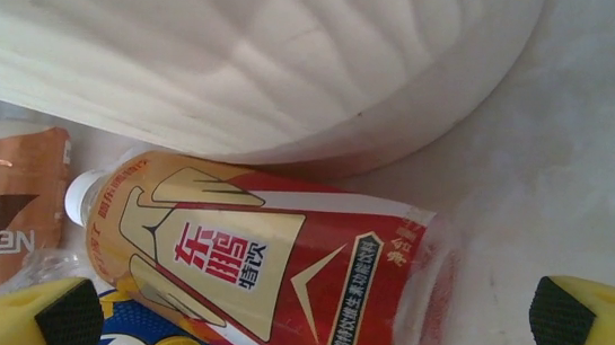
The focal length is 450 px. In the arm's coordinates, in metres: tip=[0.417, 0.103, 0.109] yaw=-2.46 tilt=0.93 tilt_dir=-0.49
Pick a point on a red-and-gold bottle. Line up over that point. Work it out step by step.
Red-and-gold bottle: at (270, 285)
Where the gripper would land: (371, 301)
Gap right in the picture ≈ -0.031 m
Gap up in the picture ≈ 0.005 m
Picture right, in the arm's axes = (cos(yaw), sin(yaw)) = (cos(-2.46), sin(-2.46)) = (-0.777, -0.630)
Picture up, in the arm's axes = (-sin(yaw), cos(yaw)) = (0.630, -0.777)
Move = gap right × picture right + gap up × picture up = -0.031 × (-0.777, -0.630) + 0.005 × (0.630, -0.777) = (0.027, 0.016) m
Target = tip + move = (0.417, 0.103) + (0.027, 0.016) = (0.444, 0.119) m
Distance to move = √(0.027² + 0.016²) = 0.031 m
Already lined up (within 0.02 m)? 0.031 ≥ 0.02, so no
